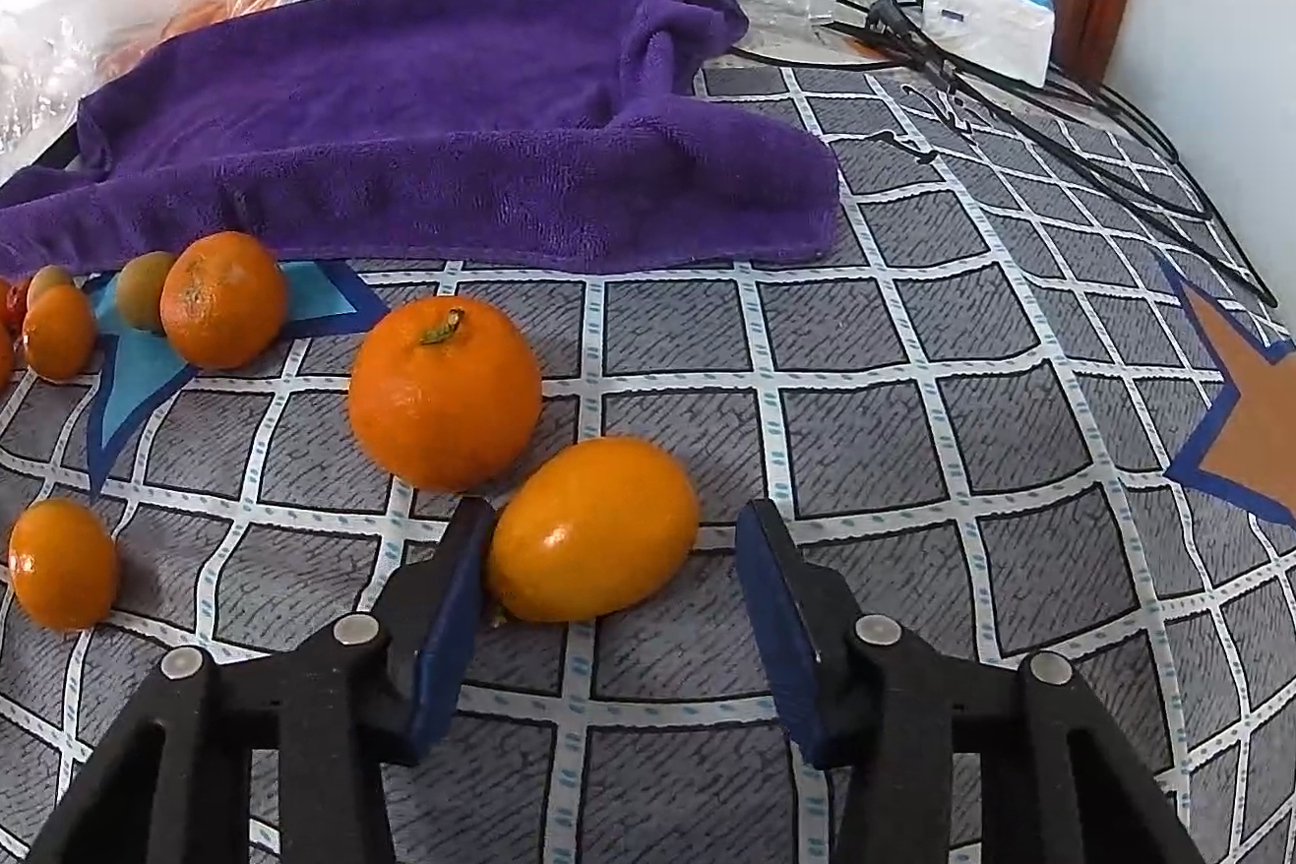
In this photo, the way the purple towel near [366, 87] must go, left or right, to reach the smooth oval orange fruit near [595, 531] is right.
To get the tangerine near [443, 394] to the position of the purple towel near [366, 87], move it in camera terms 9.0 cm left, 13.9 cm up and 14.6 cm forward.
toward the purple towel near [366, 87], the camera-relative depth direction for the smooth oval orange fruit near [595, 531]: farther
